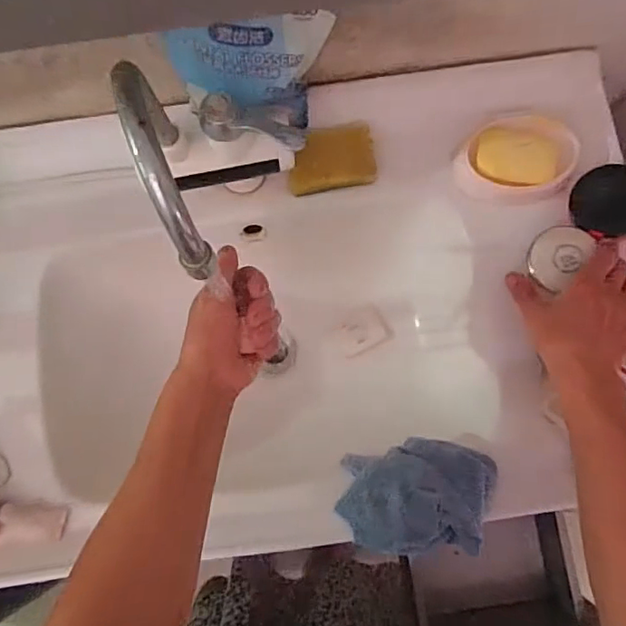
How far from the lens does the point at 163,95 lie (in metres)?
0.548

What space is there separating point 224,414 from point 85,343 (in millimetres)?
243

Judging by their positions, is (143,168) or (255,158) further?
(255,158)

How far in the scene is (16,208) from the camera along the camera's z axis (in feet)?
2.003

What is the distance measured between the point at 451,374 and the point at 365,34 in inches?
14.12

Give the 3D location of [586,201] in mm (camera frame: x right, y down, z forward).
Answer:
(280, -114, 541)

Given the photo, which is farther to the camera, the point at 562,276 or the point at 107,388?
the point at 107,388

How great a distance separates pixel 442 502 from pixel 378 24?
433 millimetres

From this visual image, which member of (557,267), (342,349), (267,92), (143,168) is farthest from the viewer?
(342,349)

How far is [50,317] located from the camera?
0.563 meters

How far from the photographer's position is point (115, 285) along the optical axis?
592 mm

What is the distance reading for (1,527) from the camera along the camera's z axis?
0.508 m

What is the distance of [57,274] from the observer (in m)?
0.568

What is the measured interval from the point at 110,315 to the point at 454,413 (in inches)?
15.60

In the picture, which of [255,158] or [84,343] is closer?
[255,158]

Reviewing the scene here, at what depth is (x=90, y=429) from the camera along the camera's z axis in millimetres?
554

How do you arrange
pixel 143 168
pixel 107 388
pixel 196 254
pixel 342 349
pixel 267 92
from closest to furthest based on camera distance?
pixel 143 168 → pixel 196 254 → pixel 267 92 → pixel 107 388 → pixel 342 349

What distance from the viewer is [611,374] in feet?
1.423

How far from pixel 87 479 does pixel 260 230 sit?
1.053 ft

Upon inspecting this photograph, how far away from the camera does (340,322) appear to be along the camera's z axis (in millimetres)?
685

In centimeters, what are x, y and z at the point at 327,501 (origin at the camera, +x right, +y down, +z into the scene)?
(1.5, 19.8, 55.0)

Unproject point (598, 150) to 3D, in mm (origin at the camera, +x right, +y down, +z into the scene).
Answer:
(304, -173, 563)

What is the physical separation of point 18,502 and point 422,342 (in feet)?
1.497
